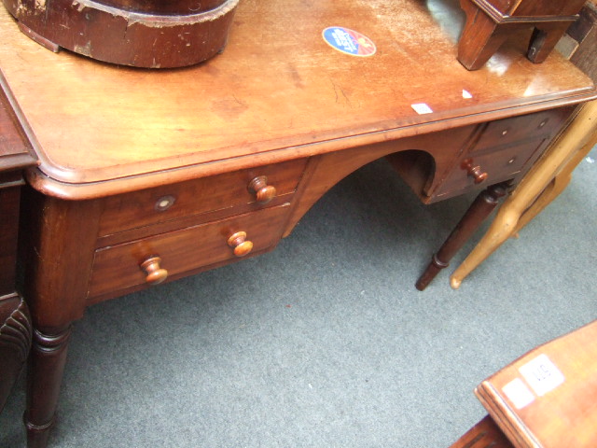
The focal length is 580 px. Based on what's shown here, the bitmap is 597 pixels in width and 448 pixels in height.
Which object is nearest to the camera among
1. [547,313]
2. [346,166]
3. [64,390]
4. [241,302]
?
[346,166]

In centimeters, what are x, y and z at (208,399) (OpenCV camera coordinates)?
(-21, 41, 136)

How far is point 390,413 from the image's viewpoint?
58.2 inches

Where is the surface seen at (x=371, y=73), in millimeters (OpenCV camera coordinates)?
(134, -275, 1063)

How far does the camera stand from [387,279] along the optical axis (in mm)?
1789

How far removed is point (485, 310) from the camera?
6.00 feet

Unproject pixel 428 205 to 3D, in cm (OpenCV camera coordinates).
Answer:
(47, -7, 212)

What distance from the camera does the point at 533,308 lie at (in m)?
1.89

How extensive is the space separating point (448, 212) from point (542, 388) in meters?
1.45

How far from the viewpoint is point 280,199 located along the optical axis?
99 cm

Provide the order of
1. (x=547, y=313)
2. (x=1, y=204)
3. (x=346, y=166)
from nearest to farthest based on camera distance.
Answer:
(x=1, y=204) → (x=346, y=166) → (x=547, y=313)

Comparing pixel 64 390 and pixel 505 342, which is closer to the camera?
pixel 64 390

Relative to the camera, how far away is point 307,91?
958 mm

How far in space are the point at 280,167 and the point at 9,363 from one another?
0.51 meters

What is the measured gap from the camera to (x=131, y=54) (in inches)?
31.9

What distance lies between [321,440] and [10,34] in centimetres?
106

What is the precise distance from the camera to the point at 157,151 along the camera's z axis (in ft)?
2.45

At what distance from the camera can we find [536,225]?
2223 millimetres

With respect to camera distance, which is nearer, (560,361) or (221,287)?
(560,361)

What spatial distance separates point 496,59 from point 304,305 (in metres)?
0.80

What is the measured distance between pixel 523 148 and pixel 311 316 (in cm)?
70

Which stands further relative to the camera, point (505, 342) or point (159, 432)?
point (505, 342)

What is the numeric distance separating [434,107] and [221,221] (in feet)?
1.42
